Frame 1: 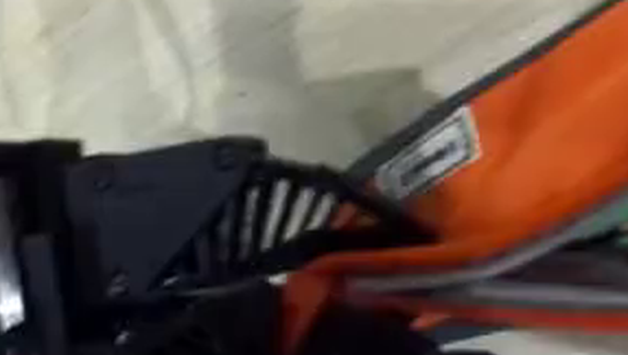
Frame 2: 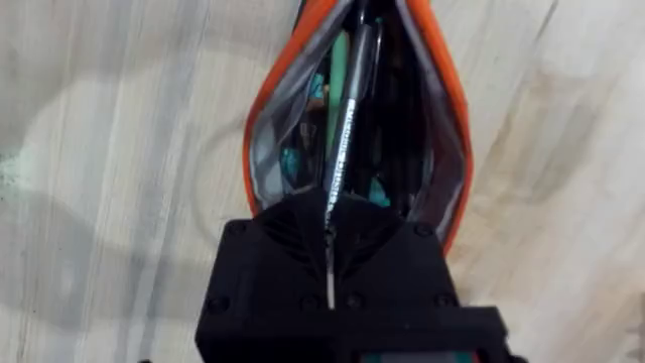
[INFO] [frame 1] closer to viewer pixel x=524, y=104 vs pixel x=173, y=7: Pixel x=524, y=104
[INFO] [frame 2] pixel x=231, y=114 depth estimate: 28 centimeters
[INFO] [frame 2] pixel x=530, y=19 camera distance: 26 centimeters
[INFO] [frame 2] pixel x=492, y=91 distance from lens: 27 centimeters
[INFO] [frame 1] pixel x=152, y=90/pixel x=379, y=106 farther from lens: Pixel x=152, y=90
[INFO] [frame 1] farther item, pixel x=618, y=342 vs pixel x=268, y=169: Pixel x=618, y=342
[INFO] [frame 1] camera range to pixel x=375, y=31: 31 centimeters
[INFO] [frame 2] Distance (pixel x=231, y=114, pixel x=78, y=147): 13 centimeters
